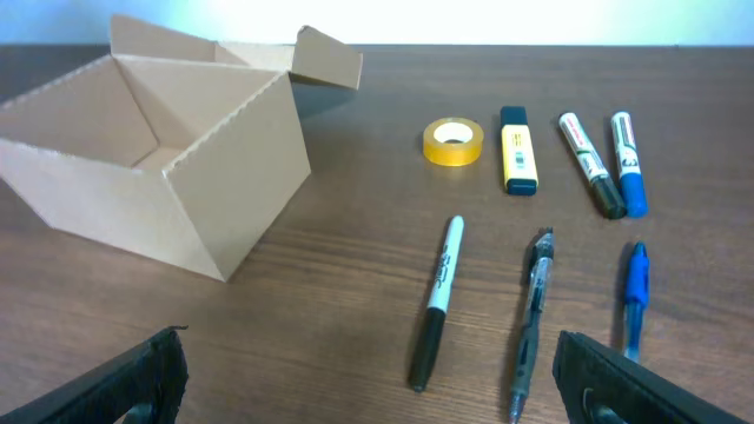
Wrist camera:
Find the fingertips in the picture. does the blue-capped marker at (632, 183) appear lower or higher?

higher

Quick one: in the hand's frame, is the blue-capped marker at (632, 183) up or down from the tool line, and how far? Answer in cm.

down by 3.3 centimeters

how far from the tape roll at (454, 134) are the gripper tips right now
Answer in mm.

300 millimeters

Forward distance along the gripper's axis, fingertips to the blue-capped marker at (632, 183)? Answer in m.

0.210 meters

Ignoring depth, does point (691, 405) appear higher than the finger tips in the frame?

no

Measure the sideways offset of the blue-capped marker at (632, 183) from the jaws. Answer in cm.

right by 20.2 centimeters

